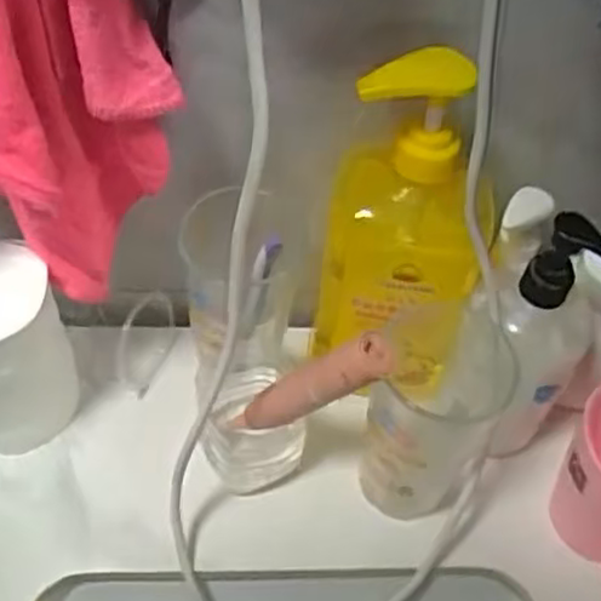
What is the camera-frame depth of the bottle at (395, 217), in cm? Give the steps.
Opposite edges: (452, 48), (312, 353)
Real size parallel to the image plane ≈ 19.9 cm
Size in the image = sqrt((452 - 312)^2 + (353 - 48)^2) = 336 px
Focal length ≈ 840 px
Distance from the camera = focal length * real size / size in the image = 840 * 19.9 / 336 = 49.8 cm
